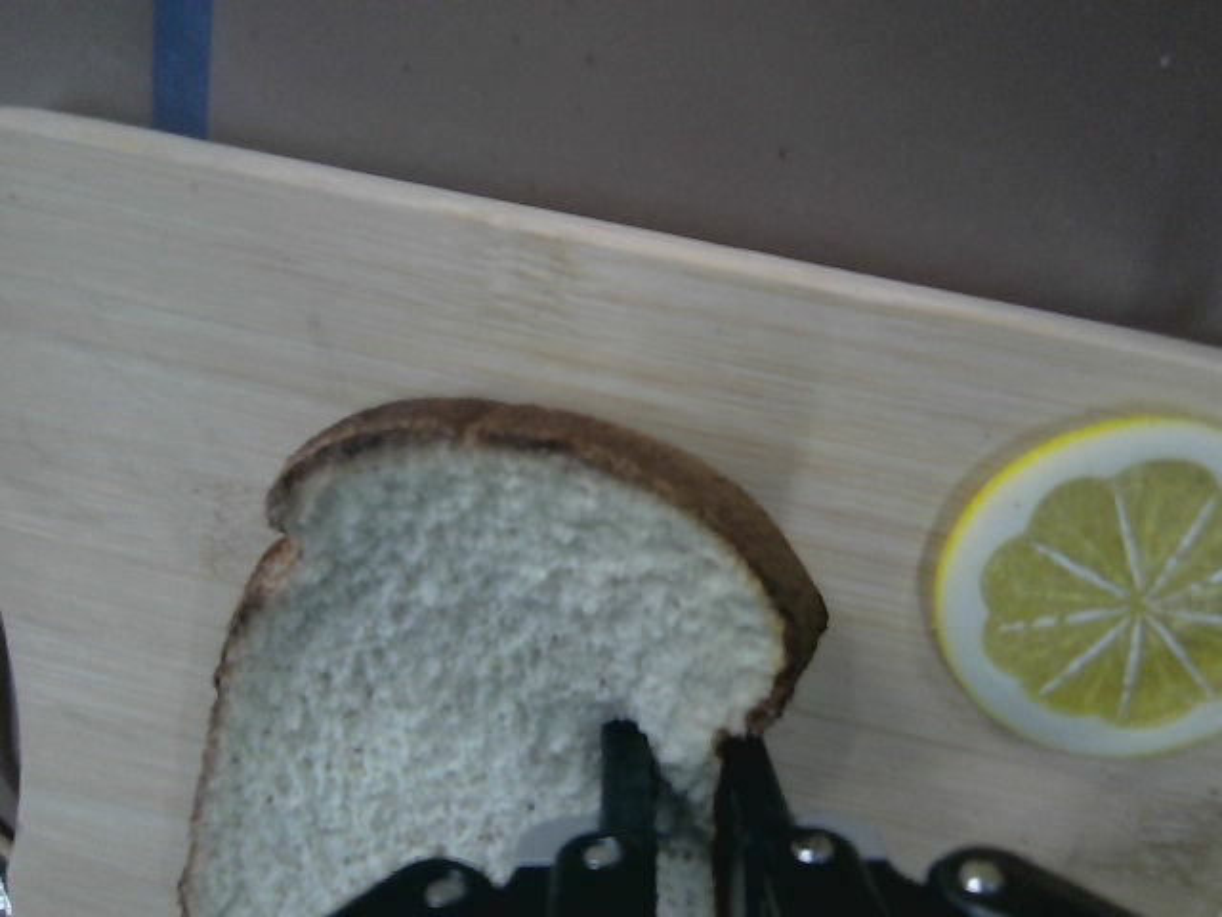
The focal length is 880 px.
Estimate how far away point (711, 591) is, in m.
0.13
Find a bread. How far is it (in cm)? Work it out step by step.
Pixel: (459, 631)
Opposite edges: (228, 638), (766, 730)
Size in the image = √((766 - 228)² + (730 - 638)²) = 546 px
Physical size ≈ 9.0 cm
Depth = focal length · physical size / size in the image = 880 · 9.0 / 546 = 14.5 cm
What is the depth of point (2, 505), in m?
0.16
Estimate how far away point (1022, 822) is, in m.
0.16
